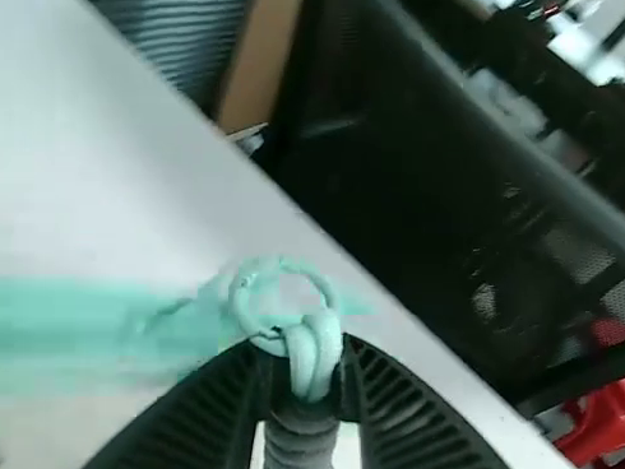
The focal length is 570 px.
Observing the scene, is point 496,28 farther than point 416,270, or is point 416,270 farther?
point 496,28

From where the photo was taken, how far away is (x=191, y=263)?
16.32 inches

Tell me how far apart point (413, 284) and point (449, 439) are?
0.473 metres

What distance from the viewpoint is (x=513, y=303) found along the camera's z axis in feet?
1.688

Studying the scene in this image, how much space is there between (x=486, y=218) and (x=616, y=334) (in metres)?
0.151

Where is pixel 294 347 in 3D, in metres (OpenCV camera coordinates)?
(-0.004, 0.025, 0.125)

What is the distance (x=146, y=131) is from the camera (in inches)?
18.85

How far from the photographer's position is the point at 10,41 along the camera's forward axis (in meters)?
0.476

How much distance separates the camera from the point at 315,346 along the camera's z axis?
5.02 inches

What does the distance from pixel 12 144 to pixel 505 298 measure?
1.358 feet

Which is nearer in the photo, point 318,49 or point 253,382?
point 253,382

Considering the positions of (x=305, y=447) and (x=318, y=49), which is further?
(x=318, y=49)

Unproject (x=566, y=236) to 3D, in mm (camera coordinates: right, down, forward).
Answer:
(193, 1, 431)

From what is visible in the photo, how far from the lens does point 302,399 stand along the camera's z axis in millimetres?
126

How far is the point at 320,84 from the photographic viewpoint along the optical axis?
0.504 metres

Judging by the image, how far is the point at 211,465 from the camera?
88mm

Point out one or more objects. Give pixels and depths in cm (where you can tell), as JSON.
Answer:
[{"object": "teal strap", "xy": [310, 344], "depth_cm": 12.7}, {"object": "small ring", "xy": [281, 295]}]

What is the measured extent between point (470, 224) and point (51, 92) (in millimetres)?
352
